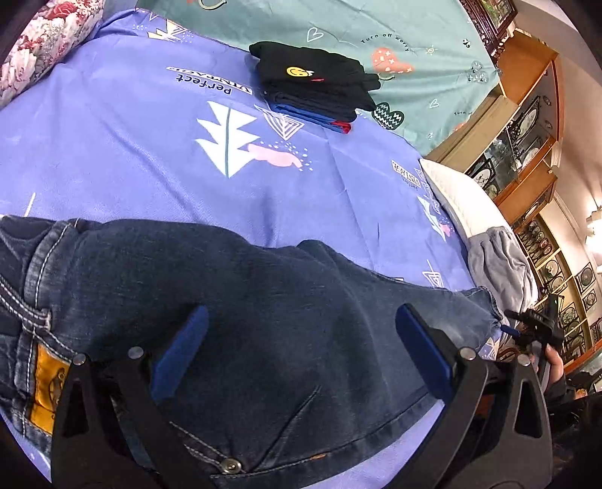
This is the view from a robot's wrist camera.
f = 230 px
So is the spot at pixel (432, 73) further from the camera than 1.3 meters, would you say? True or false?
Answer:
false
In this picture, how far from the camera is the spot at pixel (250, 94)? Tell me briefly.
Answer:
0.358 meters or so.
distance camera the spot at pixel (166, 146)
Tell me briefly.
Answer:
0.213 meters or so.
